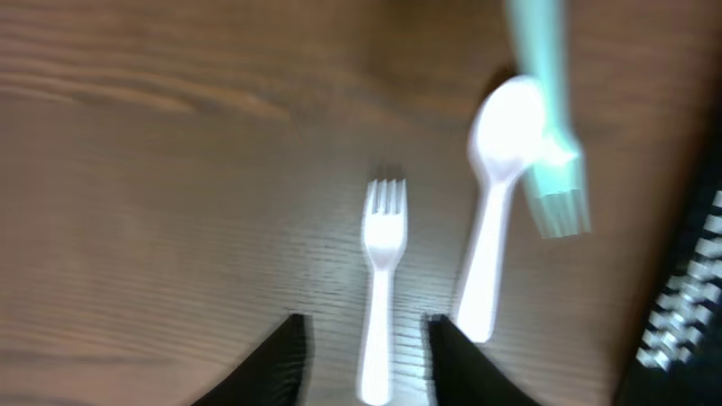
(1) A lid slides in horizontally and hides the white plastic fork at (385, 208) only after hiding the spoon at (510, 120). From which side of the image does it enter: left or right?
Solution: Right
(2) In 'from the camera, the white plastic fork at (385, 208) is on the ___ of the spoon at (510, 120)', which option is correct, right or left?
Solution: Left
